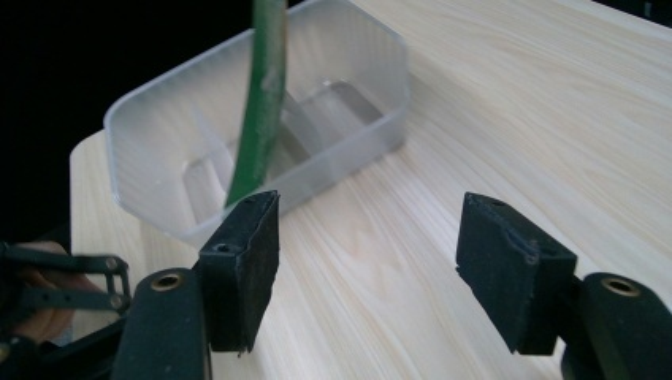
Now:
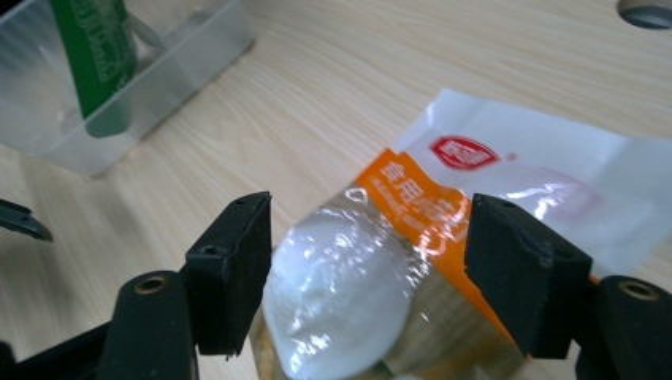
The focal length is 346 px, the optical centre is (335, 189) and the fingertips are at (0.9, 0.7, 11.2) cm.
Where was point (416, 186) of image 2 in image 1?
out of view
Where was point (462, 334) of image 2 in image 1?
out of view
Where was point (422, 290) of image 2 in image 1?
out of view
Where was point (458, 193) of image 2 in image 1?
out of view
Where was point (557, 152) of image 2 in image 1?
out of view
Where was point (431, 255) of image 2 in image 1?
out of view
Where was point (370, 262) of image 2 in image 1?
out of view
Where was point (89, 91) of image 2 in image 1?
[241, 184]
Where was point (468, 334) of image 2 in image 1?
out of view
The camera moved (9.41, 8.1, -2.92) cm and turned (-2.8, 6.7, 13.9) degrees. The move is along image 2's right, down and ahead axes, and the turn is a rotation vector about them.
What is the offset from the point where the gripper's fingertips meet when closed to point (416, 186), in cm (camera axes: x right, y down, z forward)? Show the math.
Same point in image 1: out of view, so can't triangulate
Depth: about 20.1 cm
Right of the camera = (x - centre x) * depth / focal length = (416 - 335) * 20.1 / 346 = 4.7 cm
Down from the camera = (y - centre y) * depth / focal length = (186 - 189) * 20.1 / 346 = -0.2 cm
Offset = (right, down, depth) - fingertips = (4.7, -0.2, 20.1) - (0.9, 0.7, 11.2) = (3.8, -0.9, 8.9) cm
If I closed now, would that point be between the fingertips? no
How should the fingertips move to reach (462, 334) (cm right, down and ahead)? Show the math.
Same point in image 1: out of view, so can't triangulate
Depth: about 14.5 cm
Right of the camera = (x - centre x) * depth / focal length = (462 - 335) * 14.5 / 346 = 5.3 cm
Down from the camera = (y - centre y) * depth / focal length = (334 - 189) * 14.5 / 346 = 6.1 cm
Offset = (right, down, depth) - fingertips = (5.3, 6.1, 14.5) - (0.9, 0.7, 11.2) = (4.4, 5.4, 3.3) cm
If I closed now, would that point be between the fingertips? no
